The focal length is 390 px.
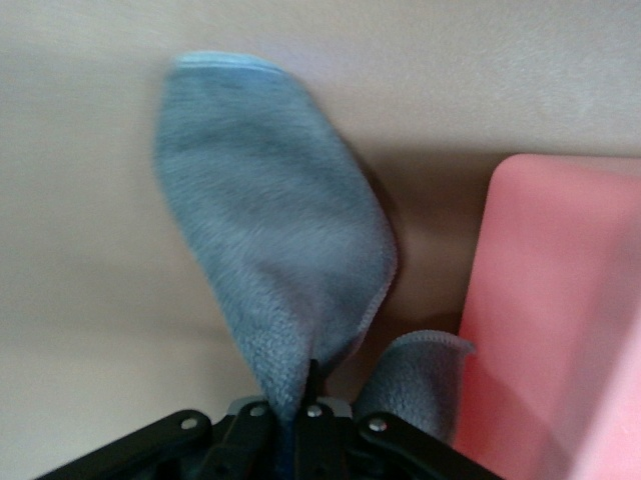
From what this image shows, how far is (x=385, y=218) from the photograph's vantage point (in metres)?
0.17

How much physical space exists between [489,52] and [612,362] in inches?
4.86

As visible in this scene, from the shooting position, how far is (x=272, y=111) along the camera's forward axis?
0.16 meters

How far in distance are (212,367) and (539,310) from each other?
16.5 centimetres

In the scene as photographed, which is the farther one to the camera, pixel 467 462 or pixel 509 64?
pixel 509 64

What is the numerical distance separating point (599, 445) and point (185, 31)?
19.0 centimetres

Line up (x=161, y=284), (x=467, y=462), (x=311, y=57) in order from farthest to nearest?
(x=161, y=284) → (x=311, y=57) → (x=467, y=462)

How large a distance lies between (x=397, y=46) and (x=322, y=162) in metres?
0.06

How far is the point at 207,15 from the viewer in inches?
5.87

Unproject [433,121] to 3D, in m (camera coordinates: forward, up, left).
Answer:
(0.165, 0.052, -0.047)

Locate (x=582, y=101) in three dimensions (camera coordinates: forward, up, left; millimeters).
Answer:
(163, 59, -110)

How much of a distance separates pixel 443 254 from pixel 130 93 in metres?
0.16

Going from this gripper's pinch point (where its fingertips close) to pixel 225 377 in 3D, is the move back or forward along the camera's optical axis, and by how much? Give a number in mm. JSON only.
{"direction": "forward", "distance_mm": 52}

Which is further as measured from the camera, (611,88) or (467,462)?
(611,88)

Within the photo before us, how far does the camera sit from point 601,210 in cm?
10.0

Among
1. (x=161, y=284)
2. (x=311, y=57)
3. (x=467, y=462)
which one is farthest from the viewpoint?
(x=161, y=284)

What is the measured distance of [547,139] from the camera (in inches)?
6.63

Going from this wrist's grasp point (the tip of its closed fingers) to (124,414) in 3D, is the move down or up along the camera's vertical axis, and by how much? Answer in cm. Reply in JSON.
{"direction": "down", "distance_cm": 4.2}

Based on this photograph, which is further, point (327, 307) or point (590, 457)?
point (327, 307)

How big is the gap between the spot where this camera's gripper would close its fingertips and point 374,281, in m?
0.05

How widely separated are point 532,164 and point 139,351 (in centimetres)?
20.9

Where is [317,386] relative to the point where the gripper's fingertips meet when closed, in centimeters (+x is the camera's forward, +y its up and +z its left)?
(-1.8, 0.5, -0.9)

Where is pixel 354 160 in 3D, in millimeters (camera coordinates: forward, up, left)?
(168, 35, -13)

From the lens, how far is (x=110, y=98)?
160 millimetres

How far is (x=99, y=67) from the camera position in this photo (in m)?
0.15

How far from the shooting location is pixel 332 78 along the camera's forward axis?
15.8cm

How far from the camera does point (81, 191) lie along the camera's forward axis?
0.17m
